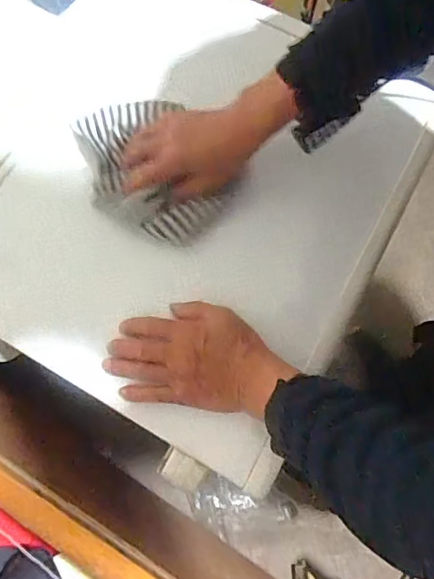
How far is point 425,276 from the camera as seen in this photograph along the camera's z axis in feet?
4.748

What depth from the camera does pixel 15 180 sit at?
0.573m

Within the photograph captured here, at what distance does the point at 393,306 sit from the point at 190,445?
103.9 cm

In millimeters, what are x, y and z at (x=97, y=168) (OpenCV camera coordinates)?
(-139, -144, 553)

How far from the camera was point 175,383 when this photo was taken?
491 millimetres

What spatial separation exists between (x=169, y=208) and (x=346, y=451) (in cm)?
29.2

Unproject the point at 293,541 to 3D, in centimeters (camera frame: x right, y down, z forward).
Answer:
(18.7, 60.9, 128.6)

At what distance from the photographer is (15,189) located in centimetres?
57.2

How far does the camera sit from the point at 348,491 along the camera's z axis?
36.0 centimetres

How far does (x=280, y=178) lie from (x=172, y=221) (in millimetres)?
329

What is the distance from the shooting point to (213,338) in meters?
0.495

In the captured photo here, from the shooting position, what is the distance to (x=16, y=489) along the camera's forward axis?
0.560 m

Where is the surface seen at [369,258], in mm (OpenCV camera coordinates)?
(164, -38, 542)

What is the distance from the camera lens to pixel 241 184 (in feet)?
1.717

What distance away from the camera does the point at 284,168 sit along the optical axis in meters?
0.791

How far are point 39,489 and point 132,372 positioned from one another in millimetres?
192
